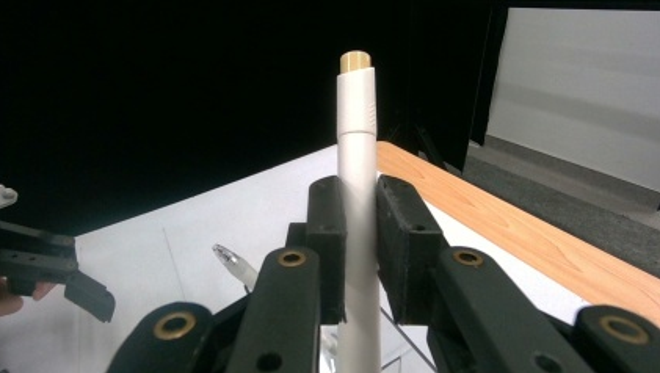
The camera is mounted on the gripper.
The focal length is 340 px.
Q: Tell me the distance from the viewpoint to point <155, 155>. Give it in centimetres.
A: 74.8 cm
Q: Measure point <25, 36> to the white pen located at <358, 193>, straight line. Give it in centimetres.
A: 73.2 cm
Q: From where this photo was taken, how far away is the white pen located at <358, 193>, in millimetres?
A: 92 mm
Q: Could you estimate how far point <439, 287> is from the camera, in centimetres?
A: 6.6 cm
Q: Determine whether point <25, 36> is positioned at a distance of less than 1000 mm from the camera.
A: Yes
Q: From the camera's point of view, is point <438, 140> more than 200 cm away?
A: No
